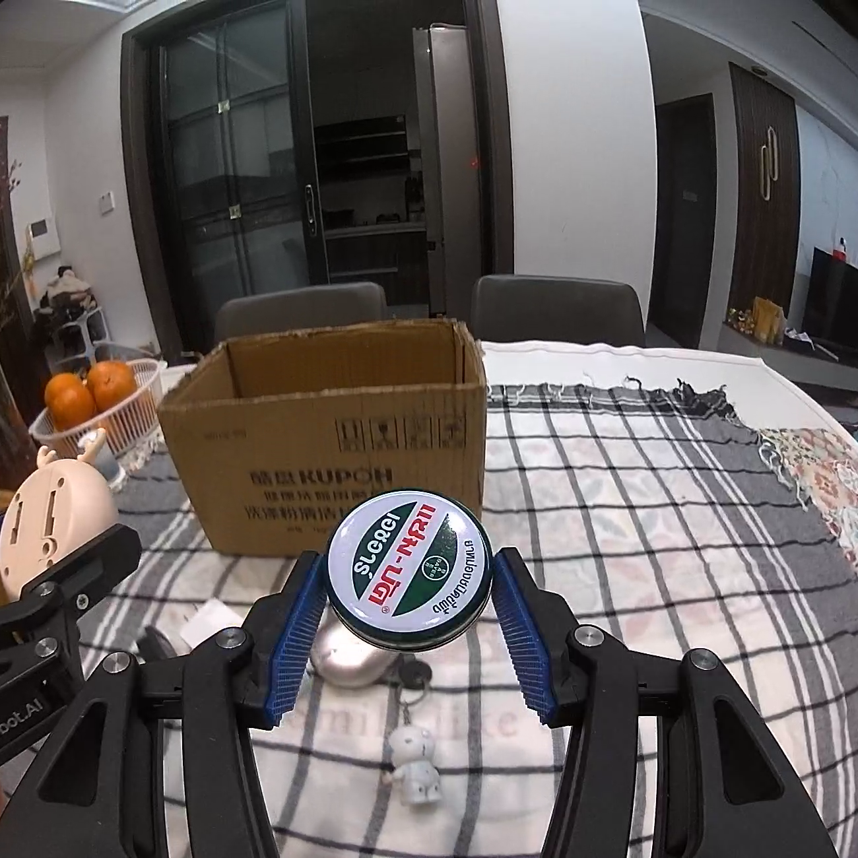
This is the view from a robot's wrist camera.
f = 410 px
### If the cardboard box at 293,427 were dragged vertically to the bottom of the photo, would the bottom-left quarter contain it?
yes

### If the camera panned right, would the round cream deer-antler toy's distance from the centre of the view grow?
yes

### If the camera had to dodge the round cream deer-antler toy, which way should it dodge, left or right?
right

